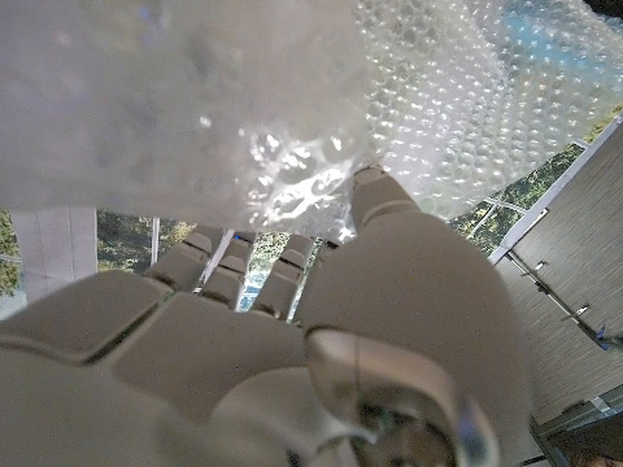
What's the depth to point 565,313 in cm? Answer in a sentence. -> It's about 160.3 cm away.
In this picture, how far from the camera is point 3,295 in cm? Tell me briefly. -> Looks like 64.6 cm.
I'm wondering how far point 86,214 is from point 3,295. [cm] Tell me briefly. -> Around 30.5 cm, point to point.
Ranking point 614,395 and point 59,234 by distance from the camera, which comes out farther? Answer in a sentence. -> Point 614,395 is deeper.
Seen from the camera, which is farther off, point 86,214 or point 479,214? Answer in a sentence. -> It would be point 479,214.
